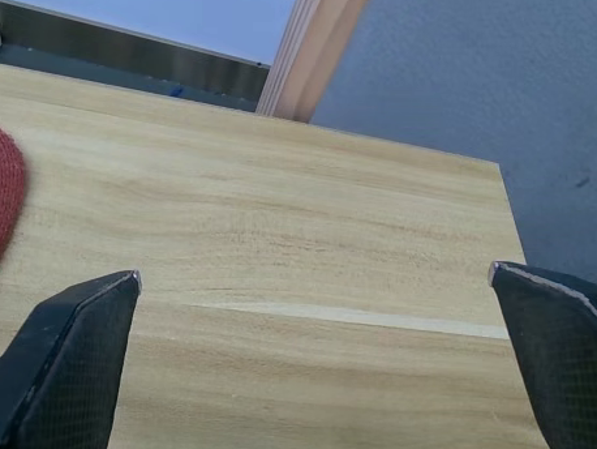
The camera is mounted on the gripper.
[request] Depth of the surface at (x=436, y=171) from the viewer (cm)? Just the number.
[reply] 27.2
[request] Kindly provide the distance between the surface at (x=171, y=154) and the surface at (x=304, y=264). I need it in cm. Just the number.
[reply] 7.7
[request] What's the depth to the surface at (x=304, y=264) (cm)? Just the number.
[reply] 21.1
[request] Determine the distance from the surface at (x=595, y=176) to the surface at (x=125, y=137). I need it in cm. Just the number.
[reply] 57.8
